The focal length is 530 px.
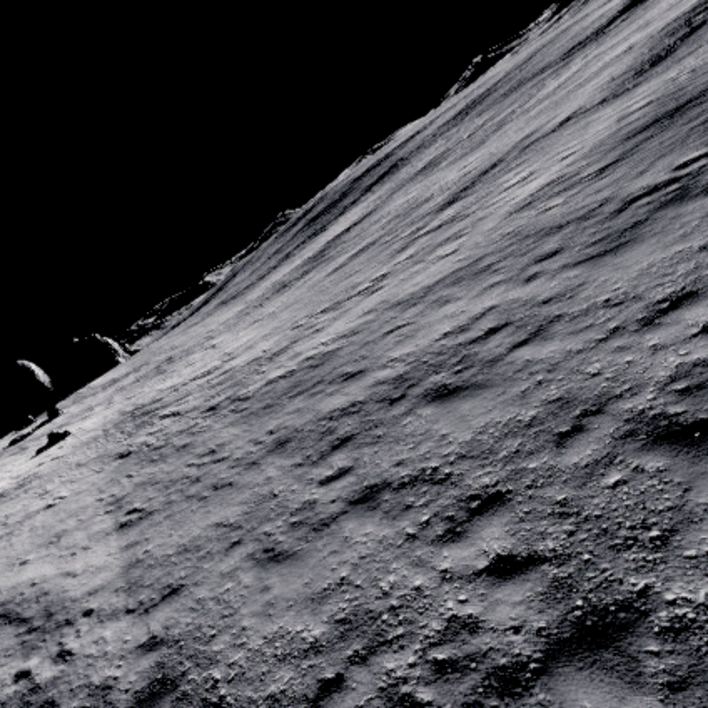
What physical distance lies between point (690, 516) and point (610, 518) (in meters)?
0.69

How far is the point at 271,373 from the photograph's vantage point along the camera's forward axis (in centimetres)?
1796

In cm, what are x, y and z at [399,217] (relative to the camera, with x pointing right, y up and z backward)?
(260, 797, -3292)

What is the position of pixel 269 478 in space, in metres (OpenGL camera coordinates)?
(-1.76, -2.58, -10.71)

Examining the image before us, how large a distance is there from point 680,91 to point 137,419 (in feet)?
77.1

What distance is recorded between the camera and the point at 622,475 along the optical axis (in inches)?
230

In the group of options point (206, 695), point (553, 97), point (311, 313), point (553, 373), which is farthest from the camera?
point (553, 97)

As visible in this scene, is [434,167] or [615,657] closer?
[615,657]

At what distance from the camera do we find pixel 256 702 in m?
5.82

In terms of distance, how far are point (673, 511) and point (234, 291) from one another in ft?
233

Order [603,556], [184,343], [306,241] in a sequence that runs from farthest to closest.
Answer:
[306,241] → [184,343] → [603,556]

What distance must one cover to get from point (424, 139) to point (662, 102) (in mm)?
52393

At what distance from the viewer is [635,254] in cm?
996

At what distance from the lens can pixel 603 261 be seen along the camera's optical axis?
34.4 ft

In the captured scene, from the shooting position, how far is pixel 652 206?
11.3 meters

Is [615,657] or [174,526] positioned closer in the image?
[615,657]

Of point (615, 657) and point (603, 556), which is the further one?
point (603, 556)

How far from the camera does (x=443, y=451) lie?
26.4ft

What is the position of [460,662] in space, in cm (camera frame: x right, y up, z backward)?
(100, -294, -494)

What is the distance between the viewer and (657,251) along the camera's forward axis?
9603 millimetres

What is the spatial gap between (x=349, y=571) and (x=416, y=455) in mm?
2234

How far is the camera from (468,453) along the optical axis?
7673mm

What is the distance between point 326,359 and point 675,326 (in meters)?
9.51
